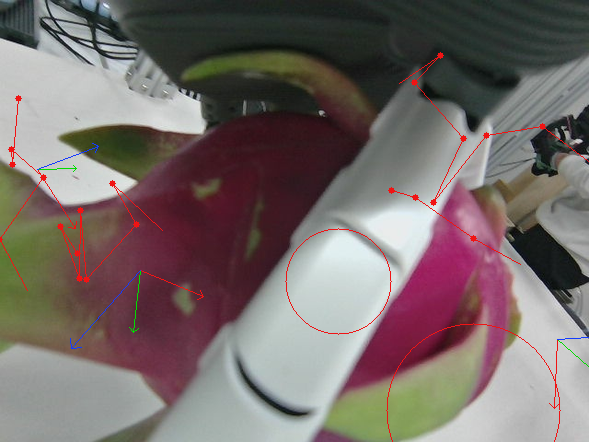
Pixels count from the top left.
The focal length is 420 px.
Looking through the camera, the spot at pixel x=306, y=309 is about 2.5 inches away.
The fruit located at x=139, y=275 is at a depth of 3.5 inches.
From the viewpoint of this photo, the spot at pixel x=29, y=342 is 3.8 inches away.
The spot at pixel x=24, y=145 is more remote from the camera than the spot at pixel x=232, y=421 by 13.0 inches.
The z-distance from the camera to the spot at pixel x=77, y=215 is 3.8 inches.
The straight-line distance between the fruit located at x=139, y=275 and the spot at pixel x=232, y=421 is 1.6 inches.
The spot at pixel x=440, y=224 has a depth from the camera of 3.4 inches.
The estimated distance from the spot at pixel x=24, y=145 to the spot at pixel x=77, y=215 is 14.3 inches.
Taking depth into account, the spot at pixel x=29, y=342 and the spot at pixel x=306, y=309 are 2.8 inches apart.
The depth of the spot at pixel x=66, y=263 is 3.7 inches.
